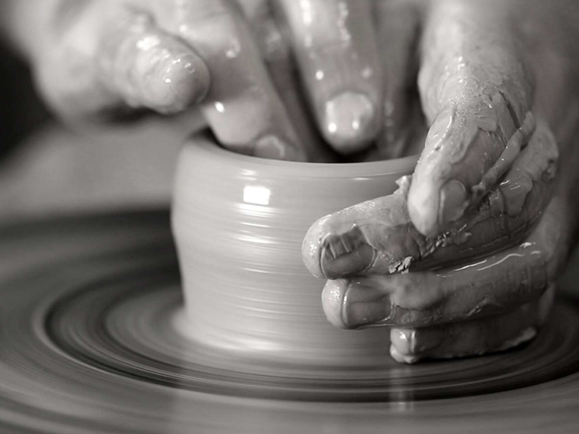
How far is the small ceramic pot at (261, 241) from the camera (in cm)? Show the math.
Edge pixels: (175, 166), (415, 166)
Real size ≈ 7.1 cm
Size in the image = 415 - 175 = 240 px
Focal length ≈ 2660 px
Distance from the camera = focal length · real size / size in the image = 2660 · 7.1 / 240 = 78.7 cm
